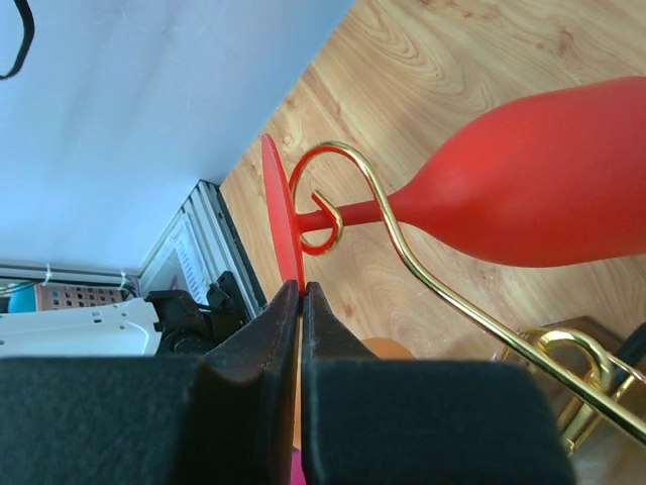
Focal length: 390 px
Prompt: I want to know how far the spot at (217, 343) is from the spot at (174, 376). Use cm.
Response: Approximately 52.5 cm.

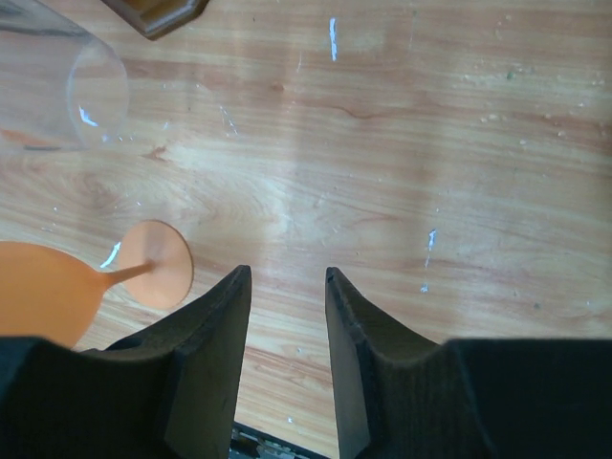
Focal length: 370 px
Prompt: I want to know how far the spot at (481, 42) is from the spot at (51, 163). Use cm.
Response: Approximately 35.3 cm.

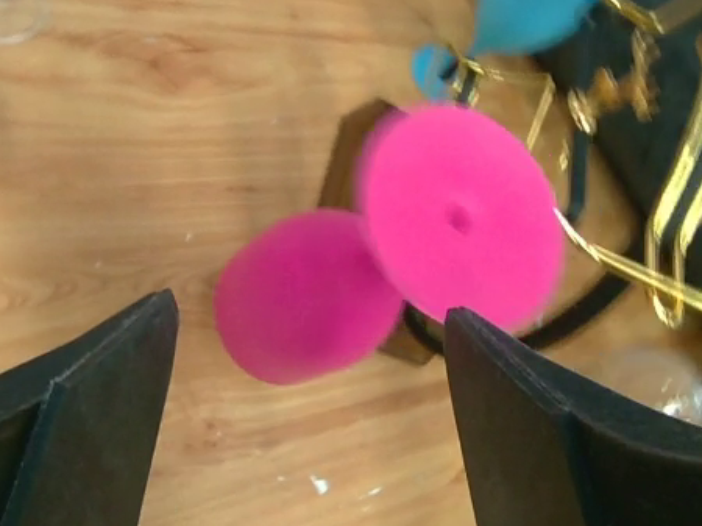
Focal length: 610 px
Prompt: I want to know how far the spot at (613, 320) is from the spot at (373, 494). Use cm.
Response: Approximately 30.6 cm.

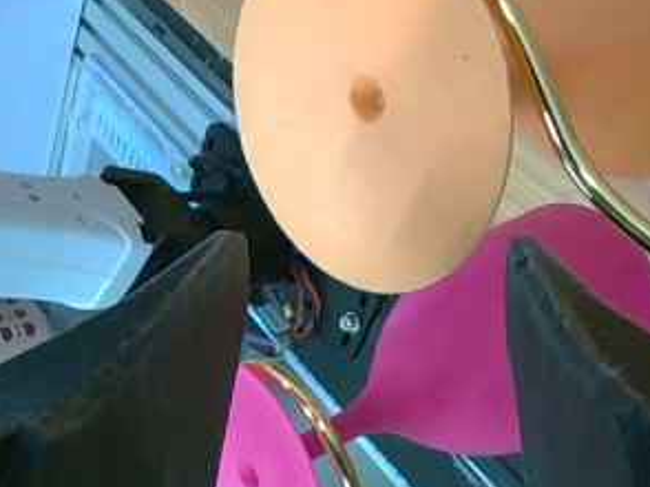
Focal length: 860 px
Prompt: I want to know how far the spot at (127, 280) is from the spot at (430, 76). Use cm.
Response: Approximately 37.8 cm.

